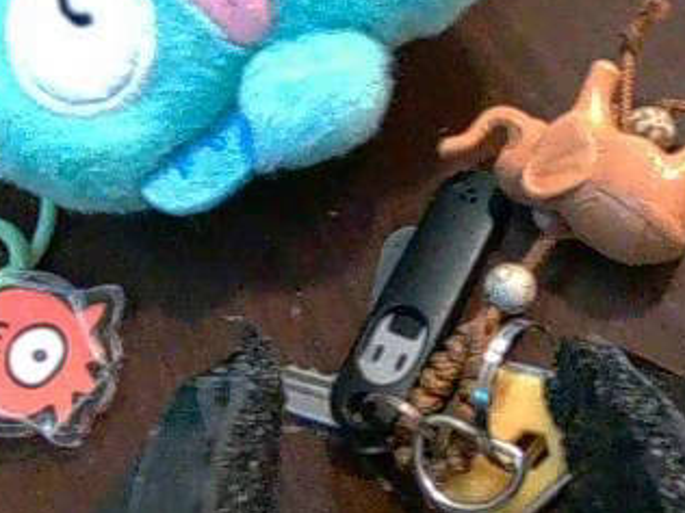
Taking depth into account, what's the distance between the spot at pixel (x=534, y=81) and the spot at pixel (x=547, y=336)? Roughly 48 mm.
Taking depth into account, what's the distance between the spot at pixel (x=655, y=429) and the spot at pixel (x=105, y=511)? Roughly 52 mm.
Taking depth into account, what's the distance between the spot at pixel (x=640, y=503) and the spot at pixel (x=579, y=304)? Roughly 58 mm.
